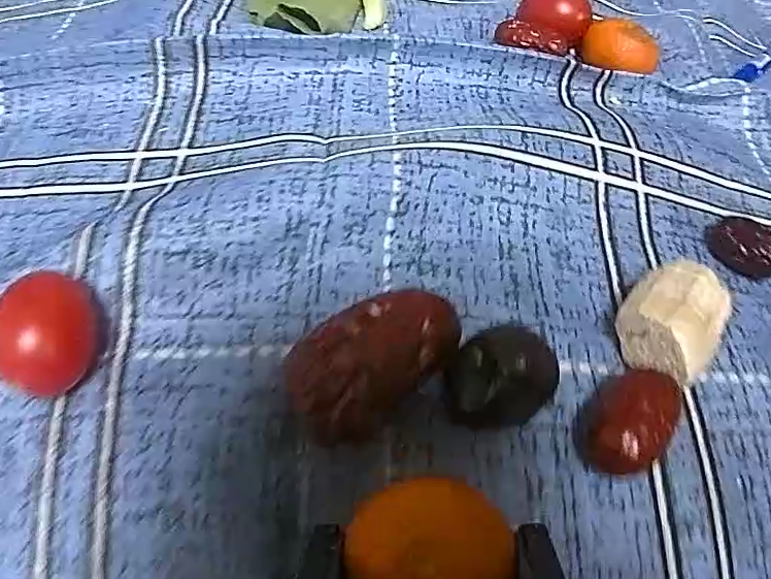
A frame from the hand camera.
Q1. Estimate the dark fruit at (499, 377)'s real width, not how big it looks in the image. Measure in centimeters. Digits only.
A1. 2.7

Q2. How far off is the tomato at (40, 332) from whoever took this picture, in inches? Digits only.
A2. 5.0

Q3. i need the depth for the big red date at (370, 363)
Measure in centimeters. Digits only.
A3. 13.6

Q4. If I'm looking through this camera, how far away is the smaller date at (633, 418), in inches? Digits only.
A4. 5.7

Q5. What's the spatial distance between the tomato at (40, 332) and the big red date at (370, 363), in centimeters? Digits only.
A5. 7.9

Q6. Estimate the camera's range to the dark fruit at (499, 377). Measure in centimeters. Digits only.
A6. 14.2

